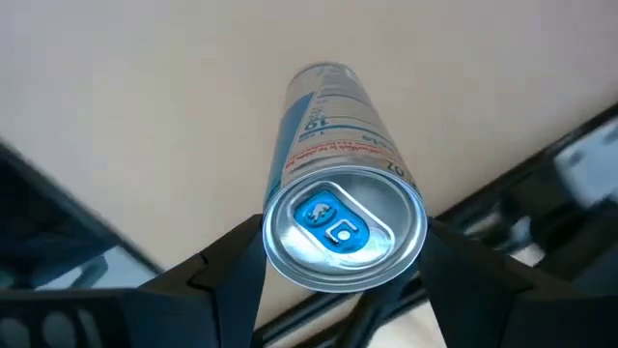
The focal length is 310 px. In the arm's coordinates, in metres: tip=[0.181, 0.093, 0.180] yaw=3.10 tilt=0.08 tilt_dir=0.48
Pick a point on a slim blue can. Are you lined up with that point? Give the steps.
Slim blue can: at (340, 184)
Spot straight below the gripper: (344, 229)
Error right in the picture ~ -0.003 m
Error up in the picture ~ 0.022 m
Picture right, in the arm's axes = (cos(yaw), sin(yaw)) = (cos(3.10), sin(3.10)) = (-0.999, 0.042)
Picture up, in the arm's axes = (-sin(yaw), cos(yaw)) = (-0.042, -0.999)
Move = error right * picture right + error up * picture up = -0.003 * (-0.999, 0.042) + 0.022 * (-0.042, -0.999) = (0.002, -0.022) m
Goal = tip + move = (0.181, 0.093) + (0.002, -0.022) = (0.183, 0.071) m
Distance to move = sqrt(0.002**2 + (-0.022)**2) = 0.022 m
Lined up (within 0.02 m)? 0.022 >= 0.02, so no
